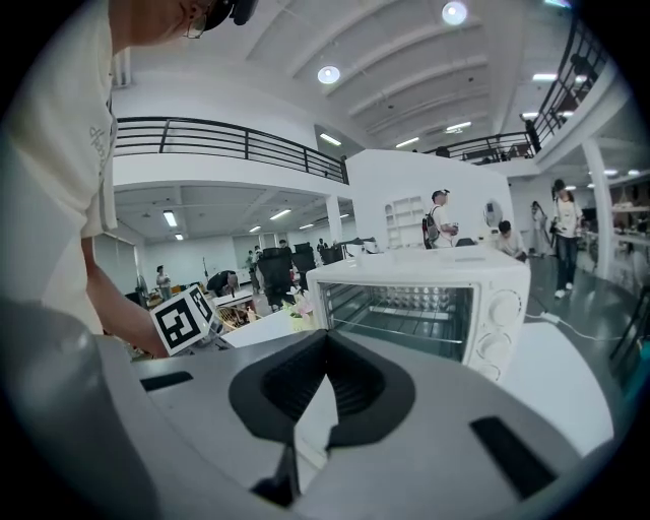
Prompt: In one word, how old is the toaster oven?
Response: Unknown

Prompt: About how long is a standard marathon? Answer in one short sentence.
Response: A standard marathon is about 42.2 kilometres long.

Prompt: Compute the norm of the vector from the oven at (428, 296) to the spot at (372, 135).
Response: about 8.34 meters

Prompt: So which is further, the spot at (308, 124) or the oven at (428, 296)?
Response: the spot at (308, 124)

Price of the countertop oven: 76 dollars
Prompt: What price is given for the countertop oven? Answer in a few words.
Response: 76 dollars

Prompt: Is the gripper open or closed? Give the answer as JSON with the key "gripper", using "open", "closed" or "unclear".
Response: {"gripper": "unclear"}

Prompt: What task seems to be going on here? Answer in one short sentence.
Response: Someone seems to be using hand-held grippers at a table with a small countertop oven, though the exact step isn't clear.

